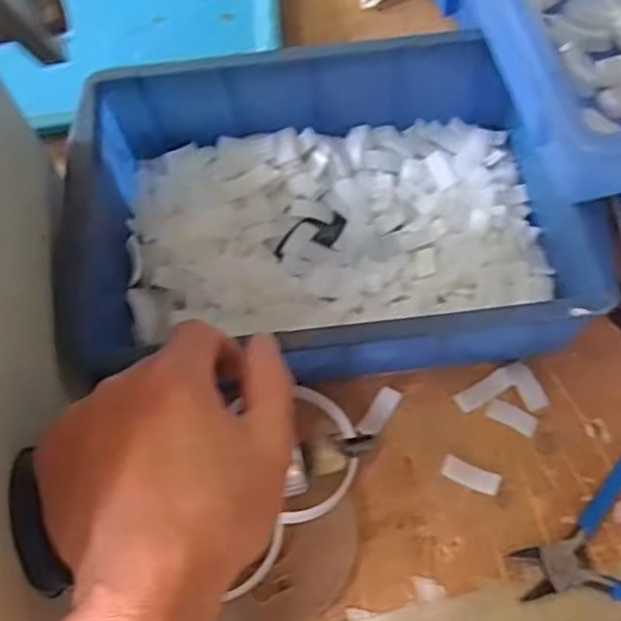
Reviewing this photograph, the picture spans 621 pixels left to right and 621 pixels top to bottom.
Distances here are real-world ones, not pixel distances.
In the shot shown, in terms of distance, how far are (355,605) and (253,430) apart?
0.166 meters

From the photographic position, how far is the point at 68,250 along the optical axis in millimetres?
387

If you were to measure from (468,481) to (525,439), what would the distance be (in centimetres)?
4.6

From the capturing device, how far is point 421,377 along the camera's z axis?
0.418m

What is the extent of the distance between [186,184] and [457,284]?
191 millimetres

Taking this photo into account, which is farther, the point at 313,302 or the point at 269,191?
the point at 269,191

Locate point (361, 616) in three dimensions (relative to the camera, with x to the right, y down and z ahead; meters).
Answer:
(0.028, 0.169, 0.362)

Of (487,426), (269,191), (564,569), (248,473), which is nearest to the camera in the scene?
(248,473)

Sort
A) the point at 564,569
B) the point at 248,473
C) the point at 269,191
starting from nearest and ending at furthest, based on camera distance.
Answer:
the point at 248,473
the point at 564,569
the point at 269,191

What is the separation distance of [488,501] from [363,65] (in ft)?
0.919

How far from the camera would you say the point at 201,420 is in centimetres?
24.9

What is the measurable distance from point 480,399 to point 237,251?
0.176 metres

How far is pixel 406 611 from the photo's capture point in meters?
0.359

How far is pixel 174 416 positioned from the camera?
0.245 m

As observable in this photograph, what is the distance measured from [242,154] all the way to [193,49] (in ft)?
0.461

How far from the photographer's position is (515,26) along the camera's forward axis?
0.384 meters

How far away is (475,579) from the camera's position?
367 mm

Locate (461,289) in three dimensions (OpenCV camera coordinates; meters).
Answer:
(0.093, -0.012, 0.416)

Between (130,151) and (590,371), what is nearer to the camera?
(590,371)

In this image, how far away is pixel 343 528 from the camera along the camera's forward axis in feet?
1.254

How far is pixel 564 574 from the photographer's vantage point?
0.353 metres

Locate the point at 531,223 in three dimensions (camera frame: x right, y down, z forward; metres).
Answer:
(0.143, -0.055, 0.439)

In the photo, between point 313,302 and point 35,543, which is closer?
point 35,543
